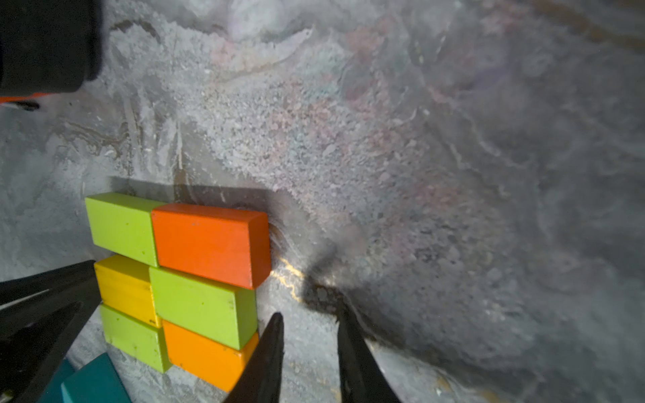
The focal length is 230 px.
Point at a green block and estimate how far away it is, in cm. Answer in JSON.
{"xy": [209, 307], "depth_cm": 10.6}
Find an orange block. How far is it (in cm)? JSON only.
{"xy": [211, 242], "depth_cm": 9.7}
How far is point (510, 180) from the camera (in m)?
0.068
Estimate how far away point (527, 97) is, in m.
0.063
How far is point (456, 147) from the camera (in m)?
0.071
